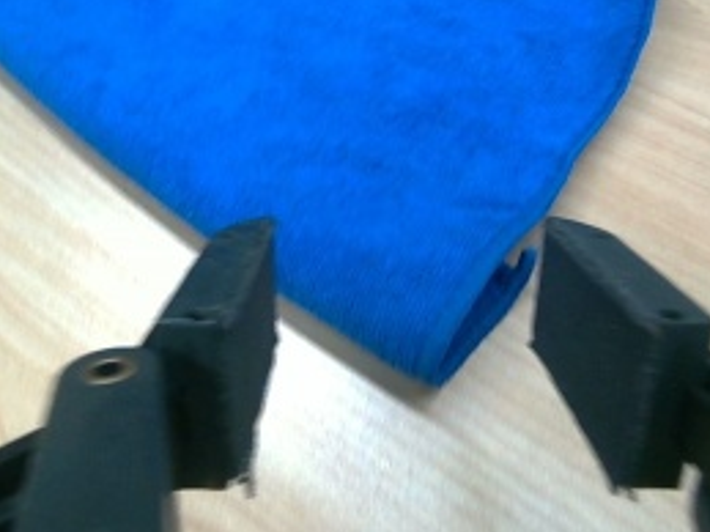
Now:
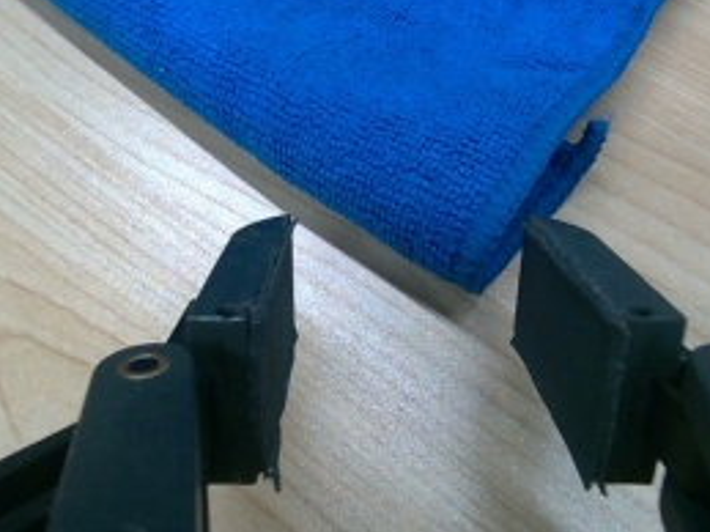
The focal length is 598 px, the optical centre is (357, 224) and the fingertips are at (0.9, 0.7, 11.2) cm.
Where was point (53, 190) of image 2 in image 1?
[101, 307]
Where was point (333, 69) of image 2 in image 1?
[323, 213]
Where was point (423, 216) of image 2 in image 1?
[391, 327]
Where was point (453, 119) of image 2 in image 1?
[413, 252]
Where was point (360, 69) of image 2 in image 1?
[344, 212]
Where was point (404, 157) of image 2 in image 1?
[376, 282]
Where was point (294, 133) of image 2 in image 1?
[293, 264]
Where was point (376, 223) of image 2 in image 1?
[357, 333]
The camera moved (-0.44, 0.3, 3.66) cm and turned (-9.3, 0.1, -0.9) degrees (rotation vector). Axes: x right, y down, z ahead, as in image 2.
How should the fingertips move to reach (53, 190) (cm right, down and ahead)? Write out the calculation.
In image 1: (101, 307)
Lens distortion: small
With the camera's turn undone = (101, 307) rotated by (9.3, -0.1, 0.9) degrees = (101, 205)
Parallax in x = 101 - 53 = 48 px
Pixels from centre = 101 - 357 = -256 px
Depth = (focal length · move right - pixels from centre · move ahead) / parallax = (598 · (-0.44) - (-256) · 3.66) / 48 = (-263.12 - (-936.96)) / 48 = 673.84 / 48 = 14.0 cm
Right of the camera = (x - centre x) · depth / focal length = (53 - 357) · 14.0 / 598 = -7.1 cm
Down from the camera = (y - centre y) · depth / focal length = (190 - 224) · 14.0 / 598 = -0.8 cm
From the fingertips = (right, down, depth) - fingertips = (-7.1, -0.8, 14.0) - (0.9, 0.7, 11.2) = (-8.0, -1.5, 2.8) cm
Would closing now pinch that exact spot? no
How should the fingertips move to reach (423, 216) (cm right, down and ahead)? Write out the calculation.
In image 1: (391, 327)
Lens distortion: small
With the camera's turn undone = (391, 327) rotated by (9.3, -0.1, 0.9) degrees = (389, 229)
Parallax in x = 389 - 423 = -34 px
Pixels from centre = 389 - 357 = 32 px
Depth = (focal length · move right - pixels from centre · move ahead) / parallax = (598 · (-0.44) - 32 · 3.66) / (-34) = (-263.12 - 117.12) / (-34) = -380.24 / (-34) = 11.2 cm
Right of the camera = (x - centre x) · depth / focal length = (423 - 357) · 11.2 / 598 = 1.2 cm
Down from the camera = (y - centre y) · depth / focal length = (216 - 224) · 11.2 / 598 = -0.1 cm
From the fingertips = (right, down, depth) - fingertips = (1.2, -0.1, 11.2) - (0.9, 0.7, 11.2) = (0.3, -0.8, 0.0) cm
Would closing now pinch that exact spot? yes
